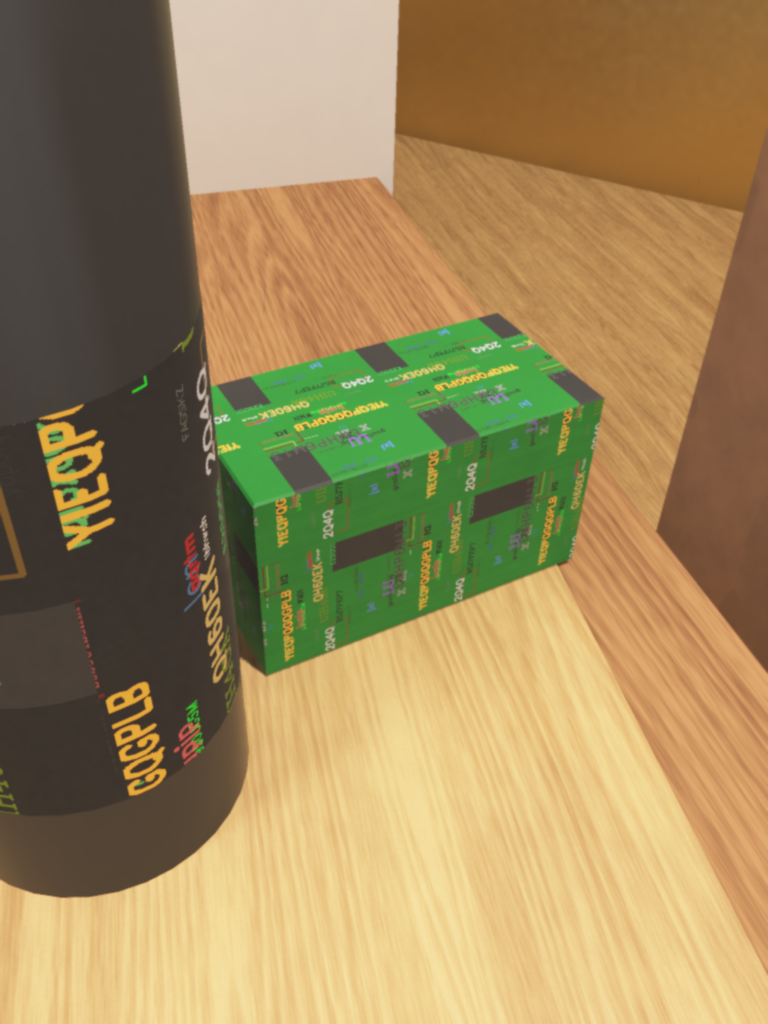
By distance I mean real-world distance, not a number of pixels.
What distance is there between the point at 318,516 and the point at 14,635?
0.112m

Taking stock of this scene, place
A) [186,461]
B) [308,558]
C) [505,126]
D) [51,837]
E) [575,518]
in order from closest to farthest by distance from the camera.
1. [186,461]
2. [51,837]
3. [308,558]
4. [575,518]
5. [505,126]

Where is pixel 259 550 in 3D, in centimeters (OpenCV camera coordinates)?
(-3.7, 1.1, 28.9)

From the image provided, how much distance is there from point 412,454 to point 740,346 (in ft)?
2.060

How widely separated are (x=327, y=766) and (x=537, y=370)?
15.0 cm

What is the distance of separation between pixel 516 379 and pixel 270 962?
0.640 feet

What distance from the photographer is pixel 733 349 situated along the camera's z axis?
846 millimetres

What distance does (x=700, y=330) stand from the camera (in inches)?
77.32

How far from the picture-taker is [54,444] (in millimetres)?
174

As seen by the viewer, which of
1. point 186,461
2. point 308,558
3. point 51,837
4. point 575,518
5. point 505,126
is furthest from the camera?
point 505,126

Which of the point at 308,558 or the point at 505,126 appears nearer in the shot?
the point at 308,558

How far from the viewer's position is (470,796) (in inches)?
11.52

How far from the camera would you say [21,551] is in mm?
185

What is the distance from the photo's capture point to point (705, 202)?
2.451m

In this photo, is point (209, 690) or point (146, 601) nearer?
point (146, 601)

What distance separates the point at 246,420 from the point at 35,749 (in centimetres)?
12.6

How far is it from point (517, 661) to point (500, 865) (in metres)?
0.077

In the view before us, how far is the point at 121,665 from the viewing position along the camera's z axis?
0.215 m

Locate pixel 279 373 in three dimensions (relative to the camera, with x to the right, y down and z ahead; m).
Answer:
(-0.035, -0.047, 0.331)

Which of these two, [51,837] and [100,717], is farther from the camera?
[51,837]

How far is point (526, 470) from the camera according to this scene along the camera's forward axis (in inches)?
12.91

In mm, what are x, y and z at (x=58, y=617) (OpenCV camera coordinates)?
(-66, 21, 198)

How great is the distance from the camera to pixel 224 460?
0.962ft
